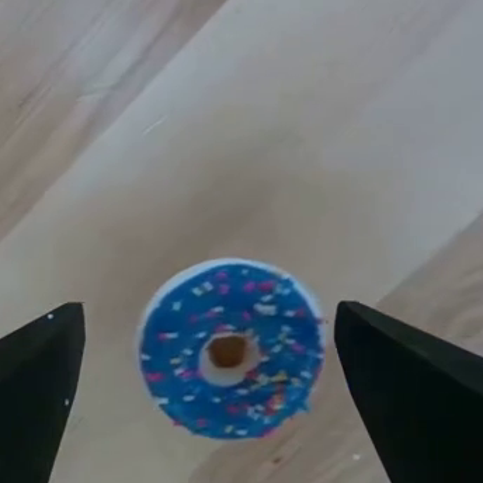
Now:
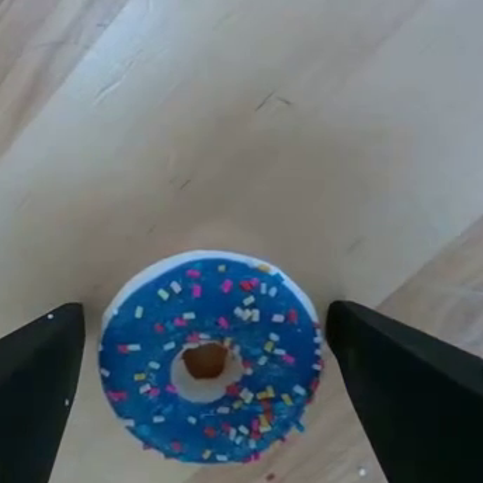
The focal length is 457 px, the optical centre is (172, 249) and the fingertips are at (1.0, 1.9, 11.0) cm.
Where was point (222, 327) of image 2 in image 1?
[245, 319]
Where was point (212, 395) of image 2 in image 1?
[232, 380]
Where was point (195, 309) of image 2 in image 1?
[224, 304]
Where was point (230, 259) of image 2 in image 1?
[251, 265]
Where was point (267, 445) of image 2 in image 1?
[279, 422]
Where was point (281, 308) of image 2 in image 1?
[292, 305]
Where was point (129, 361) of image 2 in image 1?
[167, 347]
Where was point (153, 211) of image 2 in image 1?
[185, 225]
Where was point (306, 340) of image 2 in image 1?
[312, 333]
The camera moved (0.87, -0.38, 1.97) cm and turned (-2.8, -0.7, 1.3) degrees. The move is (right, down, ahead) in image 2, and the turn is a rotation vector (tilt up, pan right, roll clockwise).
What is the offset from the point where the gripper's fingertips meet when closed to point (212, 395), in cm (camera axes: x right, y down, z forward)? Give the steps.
In image 1: (232, 380)
Lens distortion: small
With the camera's turn undone = (232, 380) rotated by (2.8, 0.7, -1.3) degrees = (240, 355)
Parallax in y = 355 − 395 = -40 px
Pixels from centre = 355 − 249 = 106 px
Depth = (focal length × move down − pixels from centre × move ahead) / parallax = (457 × (-0.38) − 106 × 1.97) / (-40) = (-173.66 − 208.82) / (-40) = -382.48 / (-40) = 9.6 cm
Right of the camera = (x − centre x) × depth / focal length = (212 − 172) × 9.6 / 457 = 0.8 cm
Down from the camera = (y − centre y) × depth / focal length = (395 − 249) × 9.6 / 457 = 3.1 cm
Offset = (right, down, depth) − fingertips = (0.8, 3.1, 9.6) − (1.0, 1.9, 11.0) = (-0.2, 1.2, -1.4) cm
Would the fingertips close on that exact spot? yes
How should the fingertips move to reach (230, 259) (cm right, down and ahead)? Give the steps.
In image 1: (251, 265)
Lens distortion: small
With the camera's turn undone = (251, 265) rotated by (2.8, 0.7, -1.3) degrees = (257, 241)
Parallax in x = 257 − 230 = 27 px
Pixels from centre = 257 − 172 = 85 px
Depth = (focal length × move right − pixels from centre × move ahead) / parallax = (457 × 0.87 − 85 × 1.97) / 27 = (397.59 − 167.45) / 27 = 230.14 / 27 = 8.5 cm
Right of the camera = (x − centre x) × depth / focal length = (230 − 172) × 8.5 / 457 = 1.1 cm
Down from the camera = (y − centre y) × depth / focal length = (259 − 249) × 8.5 / 457 = 0.2 cm
Offset = (right, down, depth) − fingertips = (1.1, 0.2, 8.5) − (1.0, 1.9, 11.0) = (0.1, -1.7, -2.5) cm
Would the fingertips close on that exact spot? no
